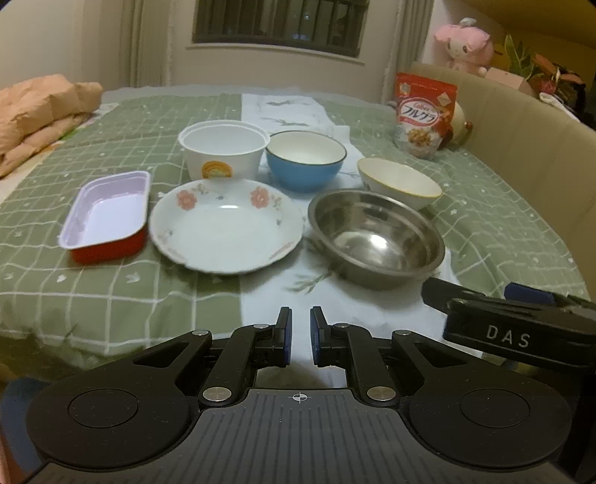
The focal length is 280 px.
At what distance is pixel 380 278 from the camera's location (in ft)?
0.90

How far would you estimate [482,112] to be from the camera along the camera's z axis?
0.78 metres

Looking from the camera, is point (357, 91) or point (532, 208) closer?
point (532, 208)

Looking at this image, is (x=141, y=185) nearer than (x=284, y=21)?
Yes

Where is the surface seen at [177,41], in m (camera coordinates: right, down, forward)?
(-0.984, -1.655, 1.638)

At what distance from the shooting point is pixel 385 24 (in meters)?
1.68

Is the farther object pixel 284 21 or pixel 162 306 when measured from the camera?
pixel 284 21

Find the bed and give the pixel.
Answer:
[484,231]

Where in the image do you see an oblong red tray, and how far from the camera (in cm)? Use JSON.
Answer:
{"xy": [108, 218], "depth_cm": 33.2}

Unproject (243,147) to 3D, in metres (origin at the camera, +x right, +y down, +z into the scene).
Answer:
(-0.098, -0.175, 0.465)

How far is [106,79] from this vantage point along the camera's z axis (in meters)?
1.42

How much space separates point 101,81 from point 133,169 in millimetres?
1763

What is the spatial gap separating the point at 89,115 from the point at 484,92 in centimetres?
148.0

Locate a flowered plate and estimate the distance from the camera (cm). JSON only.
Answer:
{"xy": [227, 227], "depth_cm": 35.7}

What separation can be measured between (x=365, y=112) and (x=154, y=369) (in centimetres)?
117.9

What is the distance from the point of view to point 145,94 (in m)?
0.99

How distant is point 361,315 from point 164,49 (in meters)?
2.41

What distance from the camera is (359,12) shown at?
168.3cm

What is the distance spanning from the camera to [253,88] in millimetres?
1187

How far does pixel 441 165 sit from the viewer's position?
716 millimetres
